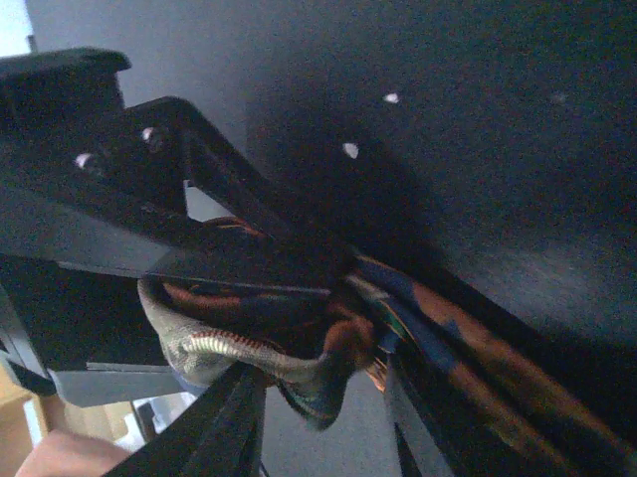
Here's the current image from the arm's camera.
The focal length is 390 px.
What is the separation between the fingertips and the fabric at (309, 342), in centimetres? 1.2 centimetres from the fingertips.
